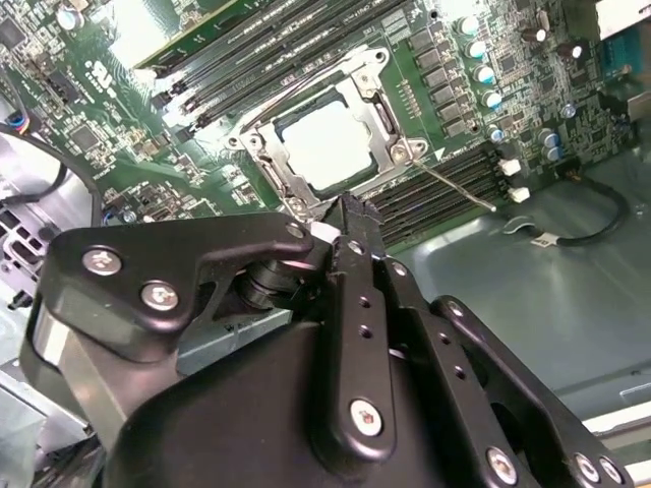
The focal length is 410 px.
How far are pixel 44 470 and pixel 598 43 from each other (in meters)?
0.409

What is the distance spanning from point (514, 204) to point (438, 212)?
0.047 meters

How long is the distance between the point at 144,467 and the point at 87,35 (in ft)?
0.745

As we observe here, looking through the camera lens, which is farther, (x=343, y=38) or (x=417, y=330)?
(x=343, y=38)

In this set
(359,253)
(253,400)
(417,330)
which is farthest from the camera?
(359,253)

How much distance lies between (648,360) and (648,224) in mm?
76

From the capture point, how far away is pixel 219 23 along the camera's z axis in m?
0.183

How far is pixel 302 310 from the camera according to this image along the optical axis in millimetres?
112

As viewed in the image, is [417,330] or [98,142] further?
[98,142]

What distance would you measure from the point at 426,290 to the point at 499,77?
0.125 metres

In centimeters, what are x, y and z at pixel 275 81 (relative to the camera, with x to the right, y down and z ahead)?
(-2.6, -8.6, 21.5)

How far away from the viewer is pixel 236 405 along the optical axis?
0.062m

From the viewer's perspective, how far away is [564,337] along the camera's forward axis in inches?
6.96

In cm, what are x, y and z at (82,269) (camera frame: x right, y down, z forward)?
(-3.9, 0.5, 6.5)

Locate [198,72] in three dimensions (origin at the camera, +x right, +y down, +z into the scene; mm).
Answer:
(-66, -89, 211)

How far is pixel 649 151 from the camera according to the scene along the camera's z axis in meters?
0.192

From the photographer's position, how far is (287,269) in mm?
107

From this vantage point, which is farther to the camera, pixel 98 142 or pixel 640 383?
pixel 98 142

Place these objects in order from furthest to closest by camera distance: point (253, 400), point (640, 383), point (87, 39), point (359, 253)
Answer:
1. point (87, 39)
2. point (640, 383)
3. point (359, 253)
4. point (253, 400)

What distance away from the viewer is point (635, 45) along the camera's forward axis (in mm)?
198

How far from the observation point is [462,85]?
218 millimetres

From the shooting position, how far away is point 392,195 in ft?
0.823

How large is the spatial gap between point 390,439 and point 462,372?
0.030 metres
